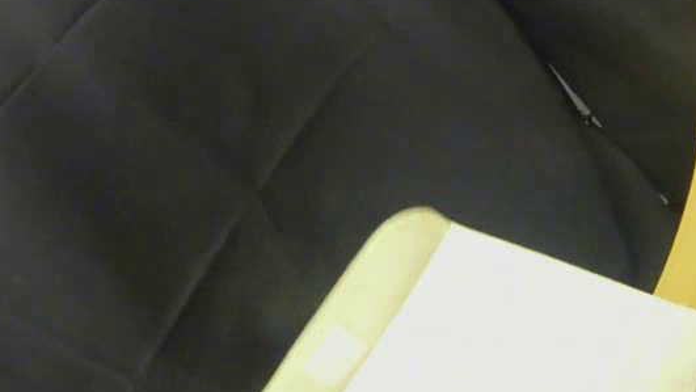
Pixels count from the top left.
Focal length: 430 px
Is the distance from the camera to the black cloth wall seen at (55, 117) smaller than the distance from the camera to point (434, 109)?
yes

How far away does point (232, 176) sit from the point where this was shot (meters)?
That's 0.61 meters.

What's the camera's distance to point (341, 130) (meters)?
Roughly 0.66 meters.

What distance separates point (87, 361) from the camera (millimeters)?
Maybe 514 millimeters.

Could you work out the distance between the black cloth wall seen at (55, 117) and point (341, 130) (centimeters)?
Roughly 44 centimeters.

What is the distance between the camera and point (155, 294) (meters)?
Roughly 0.56 meters from the viewpoint.

